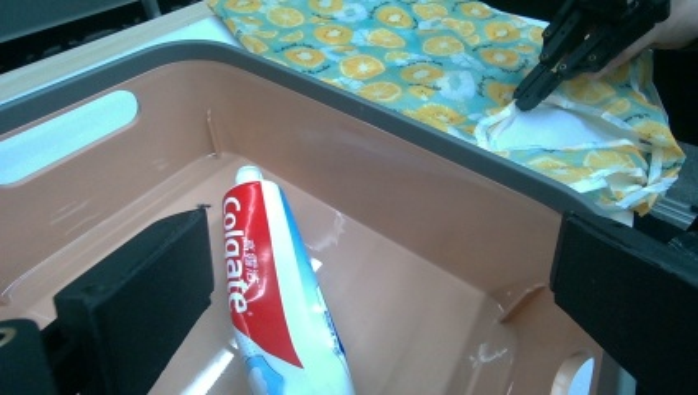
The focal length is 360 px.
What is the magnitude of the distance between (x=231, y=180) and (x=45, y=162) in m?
0.150

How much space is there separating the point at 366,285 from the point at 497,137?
0.196 meters

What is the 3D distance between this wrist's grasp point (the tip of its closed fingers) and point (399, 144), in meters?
0.078

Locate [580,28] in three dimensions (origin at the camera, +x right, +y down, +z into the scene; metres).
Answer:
(0.205, -0.150, 0.314)

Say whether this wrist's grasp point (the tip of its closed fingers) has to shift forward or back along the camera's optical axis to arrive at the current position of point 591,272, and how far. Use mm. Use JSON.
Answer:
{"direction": "back", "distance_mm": 38}

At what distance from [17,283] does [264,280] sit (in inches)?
5.98

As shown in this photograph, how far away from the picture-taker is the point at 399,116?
176 mm

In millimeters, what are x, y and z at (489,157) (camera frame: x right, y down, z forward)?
(64, -19, 162)

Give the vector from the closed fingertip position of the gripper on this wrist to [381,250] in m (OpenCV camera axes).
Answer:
(0.011, 0.027, 0.116)

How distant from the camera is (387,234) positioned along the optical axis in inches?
9.19

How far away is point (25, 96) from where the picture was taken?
169 millimetres

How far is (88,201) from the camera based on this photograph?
0.217 m

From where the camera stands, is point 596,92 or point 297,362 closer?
point 297,362

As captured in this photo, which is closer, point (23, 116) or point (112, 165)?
point (23, 116)

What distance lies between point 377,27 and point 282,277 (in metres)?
0.378

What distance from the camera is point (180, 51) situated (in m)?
0.213

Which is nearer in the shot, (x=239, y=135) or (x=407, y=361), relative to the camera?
(x=407, y=361)

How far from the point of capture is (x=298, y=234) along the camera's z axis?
0.199 metres

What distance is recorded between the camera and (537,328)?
17.8 cm

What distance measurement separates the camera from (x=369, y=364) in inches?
7.27

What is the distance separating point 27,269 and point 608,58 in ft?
1.492

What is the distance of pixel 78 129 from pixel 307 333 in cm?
28.2

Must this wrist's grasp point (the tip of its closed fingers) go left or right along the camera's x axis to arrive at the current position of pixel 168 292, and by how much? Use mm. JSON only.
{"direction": "left", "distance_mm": 45}

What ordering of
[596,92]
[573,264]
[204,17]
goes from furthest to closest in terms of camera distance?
[204,17] → [596,92] → [573,264]

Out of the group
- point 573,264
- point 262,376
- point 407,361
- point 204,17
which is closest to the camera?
point 573,264

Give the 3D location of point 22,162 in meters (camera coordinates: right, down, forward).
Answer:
(-0.252, -0.028, 0.273)

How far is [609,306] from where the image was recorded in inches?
2.80
